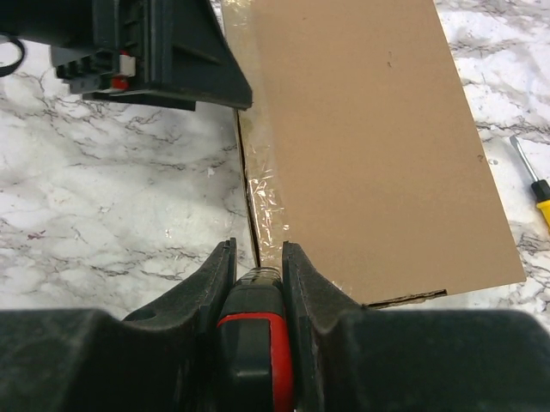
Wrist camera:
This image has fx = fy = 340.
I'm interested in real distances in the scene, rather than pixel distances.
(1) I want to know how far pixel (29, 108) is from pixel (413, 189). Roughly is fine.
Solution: Taking depth into account, pixel (29, 108) and pixel (413, 189) are 340mm apart.
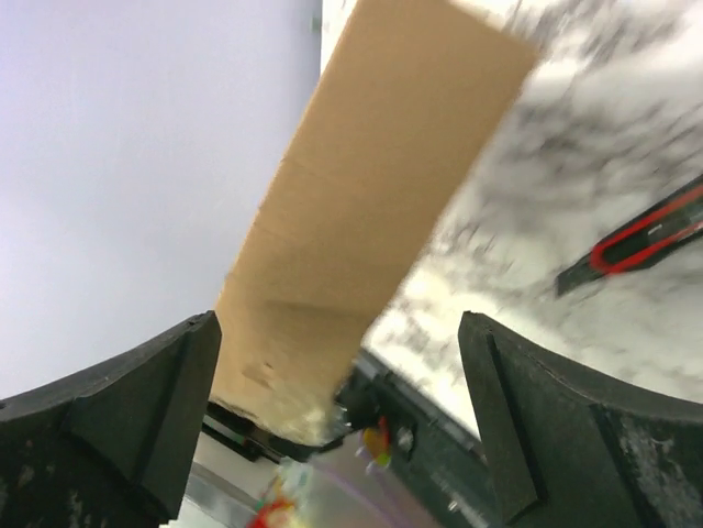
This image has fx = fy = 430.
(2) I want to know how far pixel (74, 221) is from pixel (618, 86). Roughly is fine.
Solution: Taking depth into account, pixel (74, 221) and pixel (618, 86) are 717mm apart.
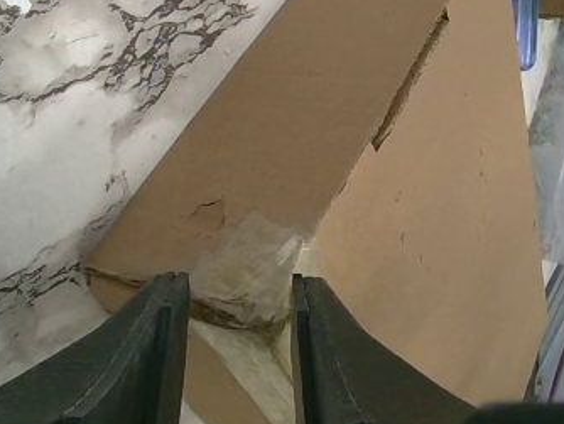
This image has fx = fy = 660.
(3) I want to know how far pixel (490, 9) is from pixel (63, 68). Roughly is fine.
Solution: Taking depth into account, pixel (490, 9) and pixel (63, 68) are 153mm apart.
